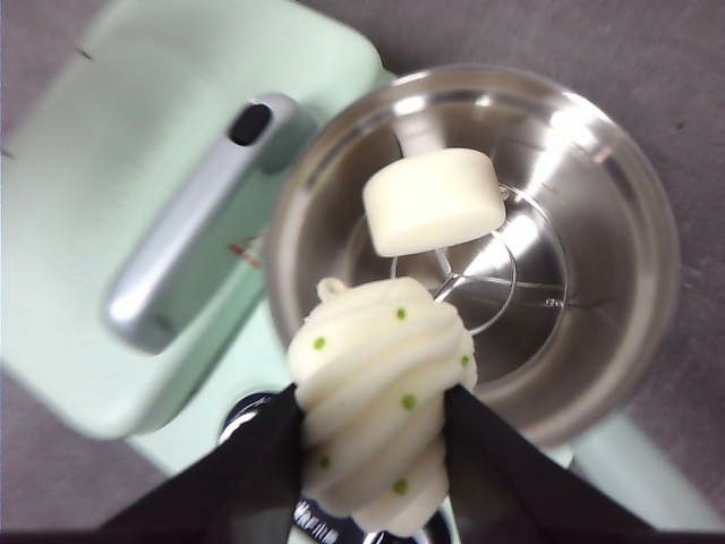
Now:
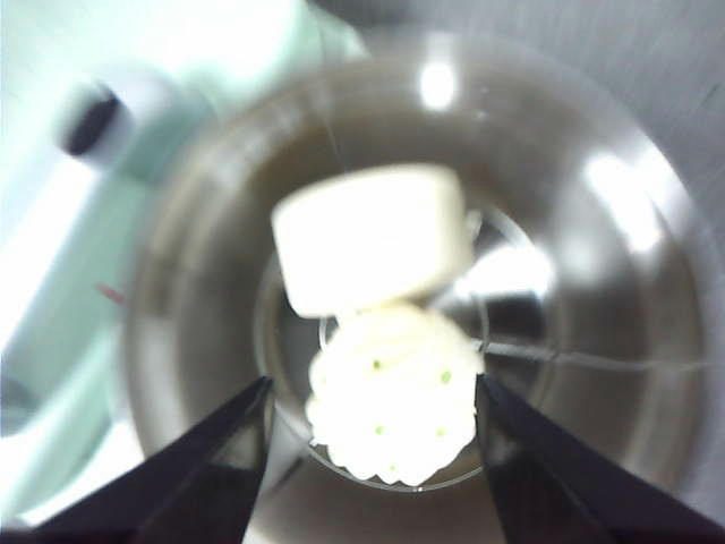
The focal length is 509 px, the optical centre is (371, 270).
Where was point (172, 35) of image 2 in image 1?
[290, 74]
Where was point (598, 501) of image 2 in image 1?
on the gripper
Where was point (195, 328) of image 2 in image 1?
[311, 255]
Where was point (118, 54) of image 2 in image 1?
[251, 87]
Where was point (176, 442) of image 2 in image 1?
on the gripper
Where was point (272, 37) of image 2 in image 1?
[359, 74]
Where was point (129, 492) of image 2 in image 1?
on the gripper
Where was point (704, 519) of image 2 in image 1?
on the gripper
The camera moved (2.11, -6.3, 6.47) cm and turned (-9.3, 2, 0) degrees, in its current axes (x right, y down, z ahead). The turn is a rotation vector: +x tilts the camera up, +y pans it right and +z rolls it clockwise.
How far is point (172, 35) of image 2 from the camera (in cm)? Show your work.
Match in image 1: (290, 74)
Lens distortion: small
Corrected for the turn = (290, 74) rotated by (9.3, -2, 0) degrees = (264, -30)
Parallax in x = 264 - 172 = 92 px
Pixels from centre = 264 - 371 = -107 px
Depth = (focal length · move right - pixels from centre · move ahead) / parallax = (509 · 2.11 - (-107) · 6.47) / 92 = (1073.99 - (-692.29)) / 92 = 1766.28 / 92 = 19.2 cm
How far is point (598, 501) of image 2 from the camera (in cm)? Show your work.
Match in image 1: it moves with the camera, so can't triangulate
Depth by eye ≈ 7.2 cm
